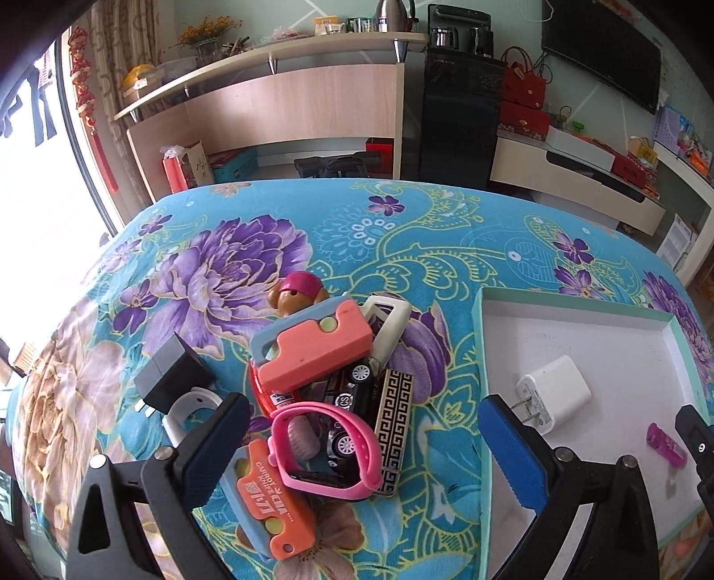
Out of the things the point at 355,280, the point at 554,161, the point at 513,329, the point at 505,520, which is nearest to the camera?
the point at 505,520

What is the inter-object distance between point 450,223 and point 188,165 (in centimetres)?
129.8

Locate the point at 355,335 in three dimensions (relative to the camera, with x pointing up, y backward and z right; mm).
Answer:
(-12, -152, -4)

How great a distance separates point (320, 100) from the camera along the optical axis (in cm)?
100.8

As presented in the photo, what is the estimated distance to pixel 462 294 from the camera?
0.229m

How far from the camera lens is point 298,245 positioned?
0.897 ft

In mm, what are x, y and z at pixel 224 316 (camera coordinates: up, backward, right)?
(-2, -219, -121)

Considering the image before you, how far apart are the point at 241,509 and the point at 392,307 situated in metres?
0.163

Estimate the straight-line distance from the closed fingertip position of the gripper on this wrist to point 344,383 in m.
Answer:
0.027

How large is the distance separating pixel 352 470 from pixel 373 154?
4.386ft

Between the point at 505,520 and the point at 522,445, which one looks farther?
the point at 505,520

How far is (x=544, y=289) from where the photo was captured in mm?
229

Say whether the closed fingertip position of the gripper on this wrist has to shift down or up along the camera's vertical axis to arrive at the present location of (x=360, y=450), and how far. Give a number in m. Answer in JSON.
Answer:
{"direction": "down", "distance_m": 0.028}

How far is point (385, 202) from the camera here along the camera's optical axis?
31.0 cm

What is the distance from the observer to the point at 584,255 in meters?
0.258

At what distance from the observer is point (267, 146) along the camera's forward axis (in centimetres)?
137.5

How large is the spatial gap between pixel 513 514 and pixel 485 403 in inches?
3.78

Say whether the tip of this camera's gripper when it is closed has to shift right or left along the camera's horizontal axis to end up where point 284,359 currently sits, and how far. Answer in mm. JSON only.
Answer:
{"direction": "left", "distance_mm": 43}

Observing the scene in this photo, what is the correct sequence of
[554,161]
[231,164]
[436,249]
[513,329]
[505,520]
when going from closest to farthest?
[505,520]
[513,329]
[436,249]
[554,161]
[231,164]

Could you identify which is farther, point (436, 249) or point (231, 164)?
point (231, 164)

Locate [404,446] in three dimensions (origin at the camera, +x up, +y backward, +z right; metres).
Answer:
(-0.075, -0.143, 0.024)

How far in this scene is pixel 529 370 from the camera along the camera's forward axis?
0.177 m

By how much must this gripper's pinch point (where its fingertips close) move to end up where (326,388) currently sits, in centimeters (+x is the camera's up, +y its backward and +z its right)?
(-1.0, -2.9, -2.1)

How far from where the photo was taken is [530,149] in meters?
0.894

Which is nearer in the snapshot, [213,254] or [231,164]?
[213,254]

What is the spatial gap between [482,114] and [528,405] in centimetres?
117.3

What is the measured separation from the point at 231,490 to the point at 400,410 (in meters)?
0.111
